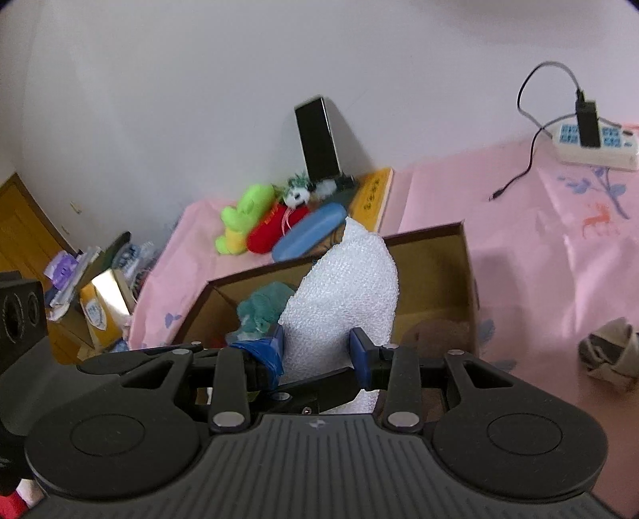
At what distance from the camera does the point at 361,163 appear? Give it in centimeters. Tell me briefly.
61cm.
Between the point at 201,97 and the point at 372,16, which is further from where the shot was taken? Tell me briefly.
The point at 201,97 is more distant.
Of the point at 257,96 and the point at 216,138, which lies nearer to the camera? Tell me briefly.
Closer: the point at 257,96
What's the z-distance of the point at 554,142 from the camera? Give it in centimeters. Tell me briefly.
I'd say 35cm.
What's the camera depth reading for the point at 275,236? Give it in centimeters. Tell me briefly.
Roughly 60cm from the viewpoint.
